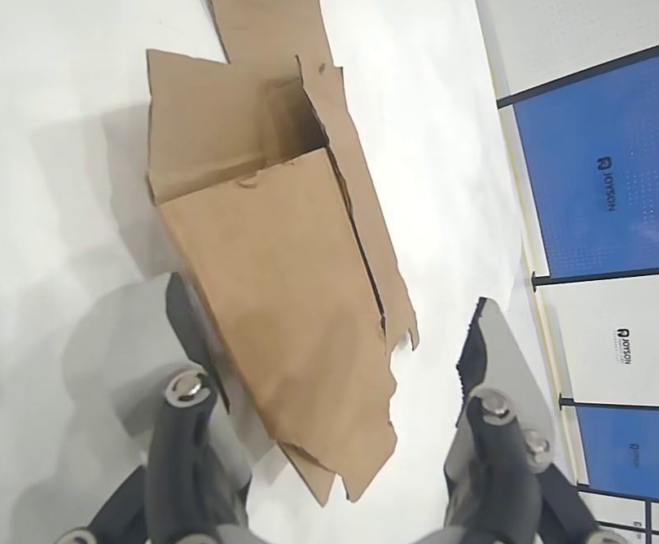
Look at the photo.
**Which is closer to where the photo was taken from, point [555, 59] or point [439, 196]?
A. point [555, 59]
B. point [439, 196]**
B. point [439, 196]

**Can you tell if point [274, 146] is closer to the camera than point [385, 82]?
A. Yes
B. No**
A. Yes

**In terms of depth, which comes first from the camera: point [573, 352] or point [221, 128]?
A. point [221, 128]
B. point [573, 352]**
A. point [221, 128]

**Let me know the depth of point [226, 375].
A. 5.5 inches
B. 10.4 inches**
A. 5.5 inches

**I want to know how far point [385, 82] is from point [274, 146].
A. 6.2 inches
B. 1.3 inches
C. 2.8 inches
D. 13.5 inches**
A. 6.2 inches

**I want to know how far point [573, 352] is from point [226, 375].
A. 323.3 inches
B. 72.2 inches
C. 152.8 inches**
C. 152.8 inches

